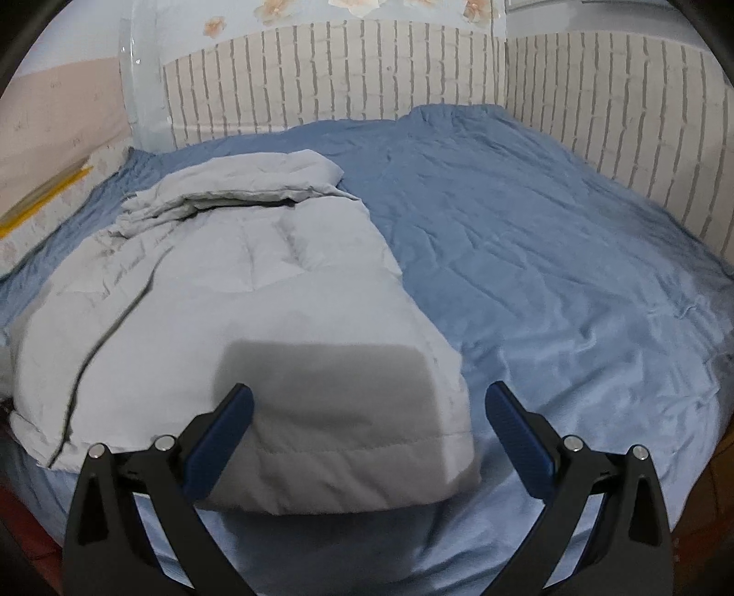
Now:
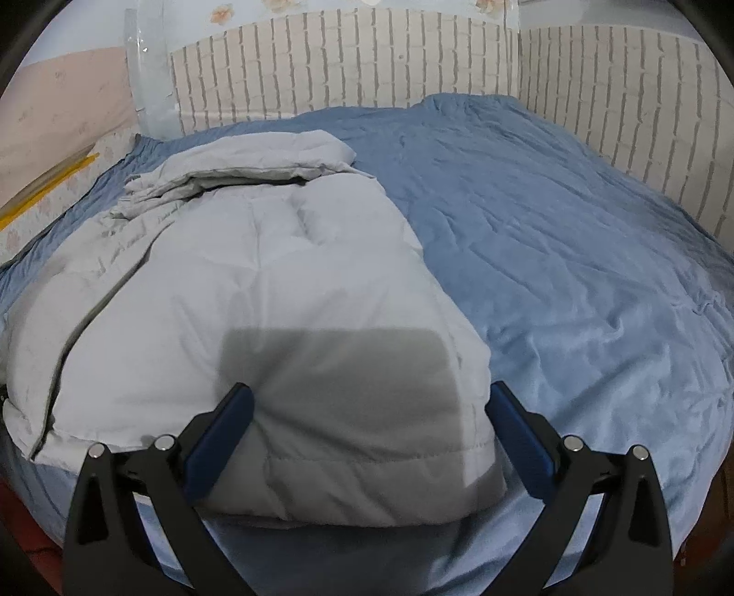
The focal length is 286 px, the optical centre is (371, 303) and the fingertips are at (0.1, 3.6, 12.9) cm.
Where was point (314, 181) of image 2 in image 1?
[302, 204]
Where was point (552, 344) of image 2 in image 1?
[522, 356]
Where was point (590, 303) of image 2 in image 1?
[564, 315]
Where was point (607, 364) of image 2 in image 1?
[577, 373]
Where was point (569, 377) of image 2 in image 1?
[538, 386]
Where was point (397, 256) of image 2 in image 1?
[378, 281]
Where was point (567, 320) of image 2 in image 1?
[539, 333]
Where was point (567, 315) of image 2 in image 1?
[539, 328]
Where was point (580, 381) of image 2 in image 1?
[549, 389]
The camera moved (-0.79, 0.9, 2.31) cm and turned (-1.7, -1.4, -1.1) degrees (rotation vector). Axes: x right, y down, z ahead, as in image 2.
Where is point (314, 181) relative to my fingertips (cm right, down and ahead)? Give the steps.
Match in image 1: (302, 204)
Lens distortion: too large to triangulate
Depth by eye: about 31.5 cm
Right of the camera: about -6.9 cm
Down from the camera: about -14.6 cm
Offset = (right, down, depth) - fingertips = (-6.9, -14.6, 31.5) - (0.1, 3.6, 12.9) = (-7.0, -18.2, 18.6) cm
Would closing now pinch that exact spot? no
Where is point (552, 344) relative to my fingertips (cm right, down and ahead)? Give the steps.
Match in image 1: (522, 356)
Lens distortion: too large to triangulate
Depth by eye: about 18.2 cm
Right of the camera: about 13.6 cm
Down from the camera: about 3.1 cm
Offset = (right, down, depth) - fingertips = (13.6, 3.1, 18.2) - (0.1, 3.6, 12.9) = (13.5, -0.5, 5.3) cm
Would closing now pinch that exact spot? no
